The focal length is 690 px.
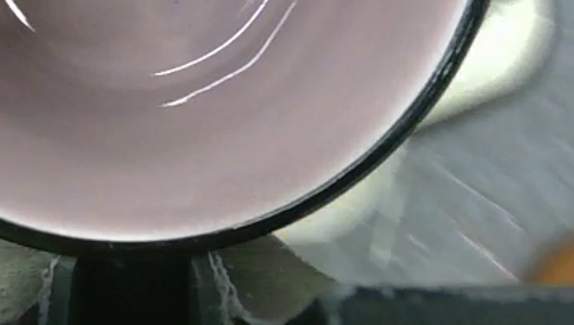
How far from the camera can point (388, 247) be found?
370 mm

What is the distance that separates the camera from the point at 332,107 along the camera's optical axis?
0.320 feet

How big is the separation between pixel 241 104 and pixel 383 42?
0.083 ft

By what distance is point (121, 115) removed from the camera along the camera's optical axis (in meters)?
0.11

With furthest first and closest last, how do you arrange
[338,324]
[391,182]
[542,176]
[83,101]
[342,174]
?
1. [542,176]
2. [391,182]
3. [83,101]
4. [342,174]
5. [338,324]

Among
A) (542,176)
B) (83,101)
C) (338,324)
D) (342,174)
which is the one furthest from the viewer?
(542,176)

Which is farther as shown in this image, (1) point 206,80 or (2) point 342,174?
(1) point 206,80

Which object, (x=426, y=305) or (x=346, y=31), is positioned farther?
(x=346, y=31)

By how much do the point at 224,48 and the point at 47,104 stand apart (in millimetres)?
35

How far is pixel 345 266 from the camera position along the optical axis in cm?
36.4

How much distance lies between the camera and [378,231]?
368 millimetres

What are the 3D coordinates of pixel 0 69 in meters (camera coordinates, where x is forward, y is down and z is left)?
(0.108, -0.015, 0.047)

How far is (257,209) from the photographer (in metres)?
0.09

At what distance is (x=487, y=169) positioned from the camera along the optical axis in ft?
1.26

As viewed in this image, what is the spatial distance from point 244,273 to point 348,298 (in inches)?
1.90

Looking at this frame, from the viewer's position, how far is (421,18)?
9.2cm

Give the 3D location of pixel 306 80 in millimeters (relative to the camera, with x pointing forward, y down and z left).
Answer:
(106, -13, -3)

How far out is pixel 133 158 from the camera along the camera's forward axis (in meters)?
0.10

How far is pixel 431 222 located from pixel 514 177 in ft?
0.17

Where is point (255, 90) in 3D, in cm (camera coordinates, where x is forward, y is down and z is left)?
(11.3, -1.2, 0.5)

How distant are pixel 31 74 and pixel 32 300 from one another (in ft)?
0.18

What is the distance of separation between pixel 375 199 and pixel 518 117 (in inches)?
3.53

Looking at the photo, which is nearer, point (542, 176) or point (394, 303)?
point (394, 303)
